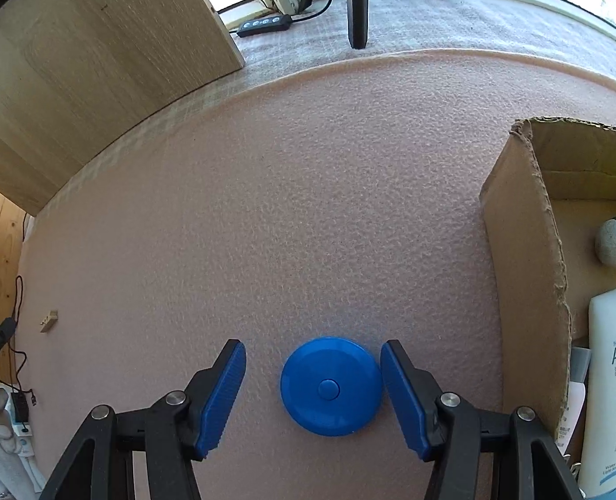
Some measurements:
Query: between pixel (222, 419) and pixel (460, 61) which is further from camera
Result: pixel (460, 61)
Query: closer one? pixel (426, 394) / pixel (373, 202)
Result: pixel (426, 394)
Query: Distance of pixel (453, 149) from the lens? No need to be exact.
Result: 14 cm
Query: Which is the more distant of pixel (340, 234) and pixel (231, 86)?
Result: pixel (231, 86)
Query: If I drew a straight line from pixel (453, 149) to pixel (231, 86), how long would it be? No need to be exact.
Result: 20 cm
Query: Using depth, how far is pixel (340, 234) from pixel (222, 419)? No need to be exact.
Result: 11 cm
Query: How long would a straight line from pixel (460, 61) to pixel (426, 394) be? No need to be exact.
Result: 23 cm
